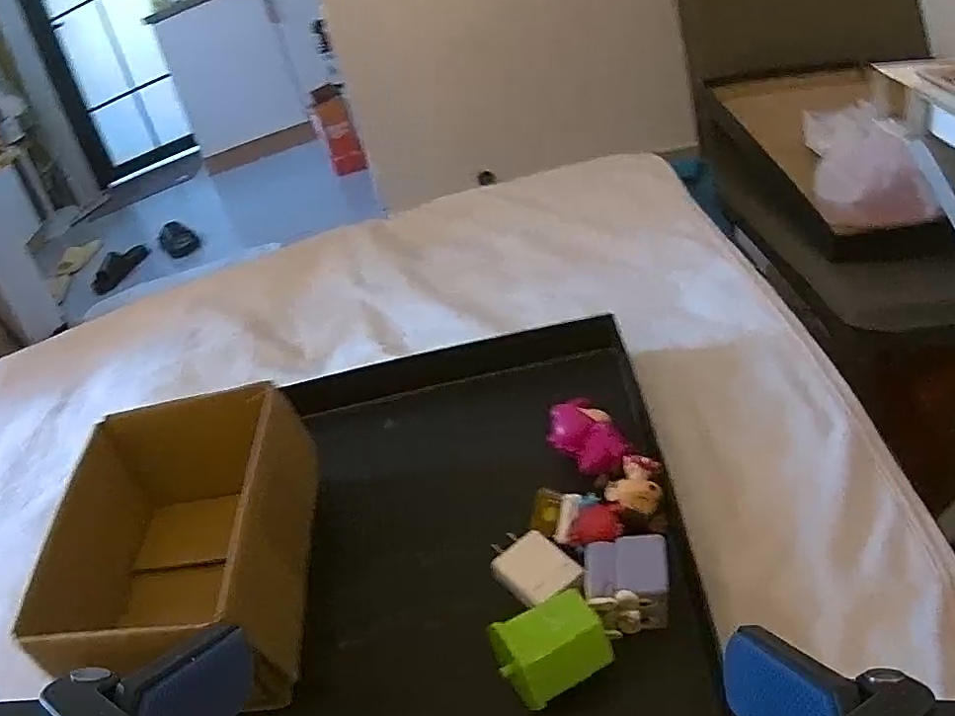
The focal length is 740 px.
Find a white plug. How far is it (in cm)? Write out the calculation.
Pixel: (532, 569)
Edges: (514, 597), (560, 549)
Apparent size = √((560 - 514)² + (597 - 549)²) = 66 px
True size ≈ 3.8 cm
Distance from the camera = focal length · true size / apparent size = 740 · 3.8 / 66 = 42.6 cm
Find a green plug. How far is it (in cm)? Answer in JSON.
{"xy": [550, 651], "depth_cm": 34.6}
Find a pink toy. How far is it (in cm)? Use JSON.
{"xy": [587, 437], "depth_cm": 46.4}
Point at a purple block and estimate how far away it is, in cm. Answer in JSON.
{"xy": [626, 572], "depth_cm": 37.2}
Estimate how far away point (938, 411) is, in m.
0.674
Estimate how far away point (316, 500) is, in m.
0.515
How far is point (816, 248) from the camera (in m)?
0.628
